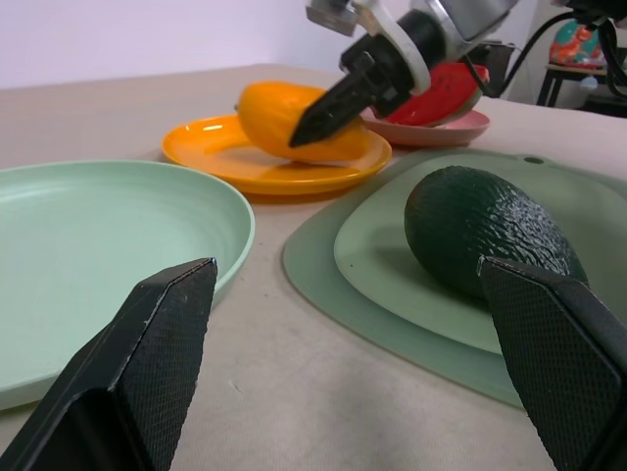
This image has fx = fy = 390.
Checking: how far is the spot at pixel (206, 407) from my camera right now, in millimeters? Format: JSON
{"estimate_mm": 120}
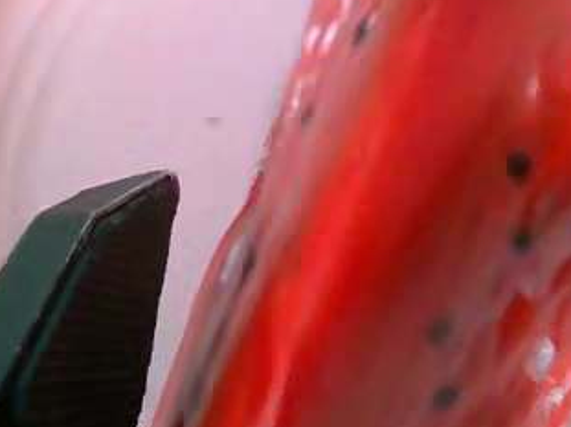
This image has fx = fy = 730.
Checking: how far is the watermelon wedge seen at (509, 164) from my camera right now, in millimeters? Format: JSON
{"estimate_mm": 81}
